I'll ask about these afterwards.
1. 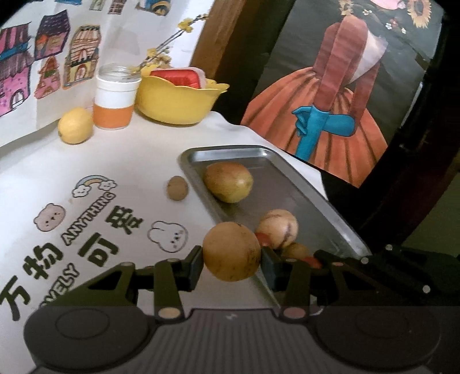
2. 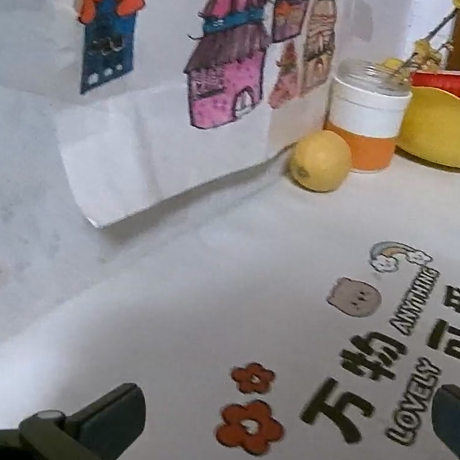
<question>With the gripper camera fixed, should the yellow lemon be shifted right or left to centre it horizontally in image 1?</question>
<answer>right</answer>
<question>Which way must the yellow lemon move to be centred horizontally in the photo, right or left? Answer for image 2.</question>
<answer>left</answer>
